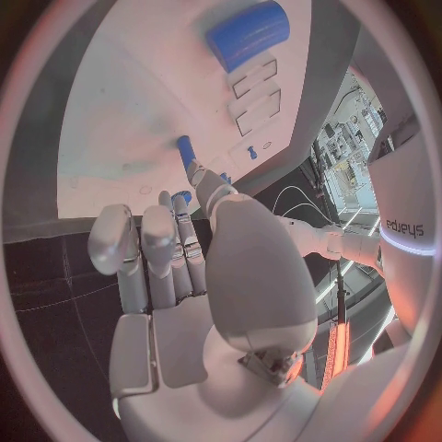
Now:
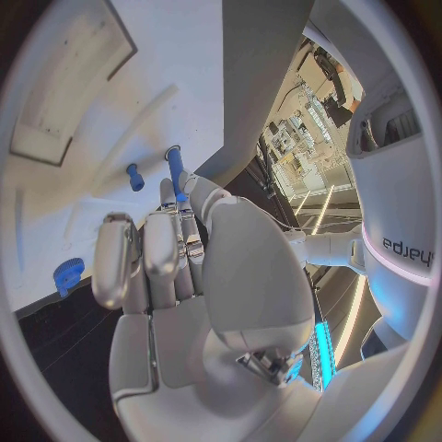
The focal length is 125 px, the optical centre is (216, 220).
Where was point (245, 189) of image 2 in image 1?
[298, 184]
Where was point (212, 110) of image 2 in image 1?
[288, 126]
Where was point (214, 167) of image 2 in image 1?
[279, 159]
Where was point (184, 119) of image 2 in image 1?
[276, 129]
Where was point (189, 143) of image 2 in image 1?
[274, 141]
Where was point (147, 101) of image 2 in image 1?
[268, 121]
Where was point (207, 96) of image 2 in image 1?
[288, 120]
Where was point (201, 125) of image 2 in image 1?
[282, 133]
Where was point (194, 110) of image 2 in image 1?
[281, 126]
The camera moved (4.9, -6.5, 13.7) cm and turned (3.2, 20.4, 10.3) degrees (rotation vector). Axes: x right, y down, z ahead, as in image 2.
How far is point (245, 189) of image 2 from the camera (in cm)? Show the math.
Same point in image 1: (298, 184)
Lens distortion: too large to triangulate
Estimated depth ~ 66.9 cm
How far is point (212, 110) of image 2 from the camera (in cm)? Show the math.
Same point in image 1: (288, 126)
Lens distortion: too large to triangulate
Estimated depth ~ 13.4 cm
